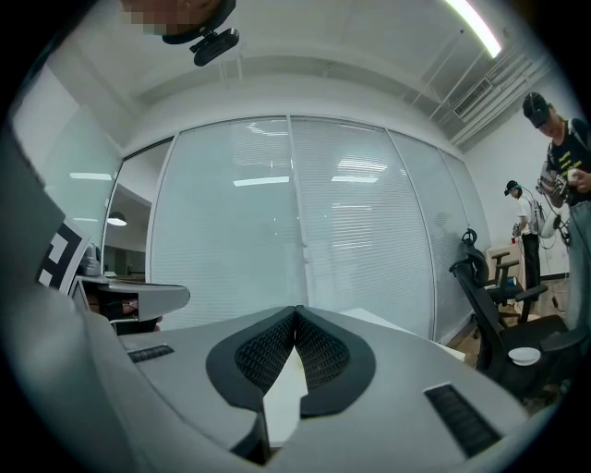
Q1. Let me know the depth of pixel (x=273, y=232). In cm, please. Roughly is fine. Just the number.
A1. 81

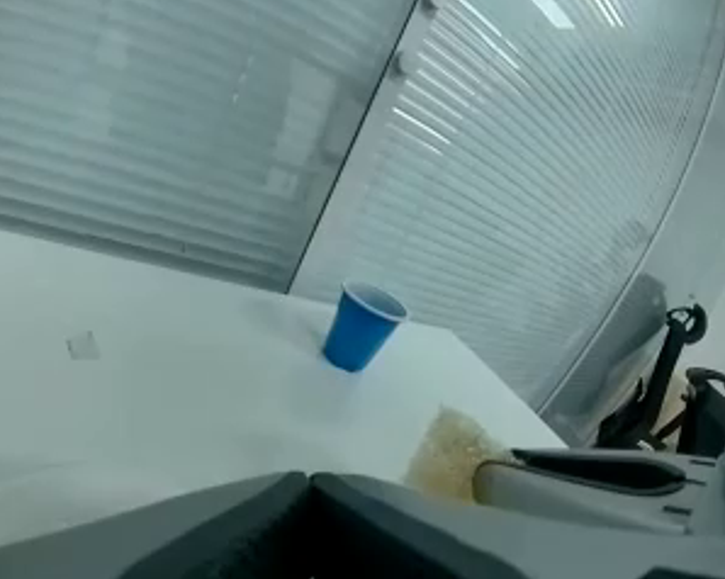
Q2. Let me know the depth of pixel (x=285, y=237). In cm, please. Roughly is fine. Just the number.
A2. 48

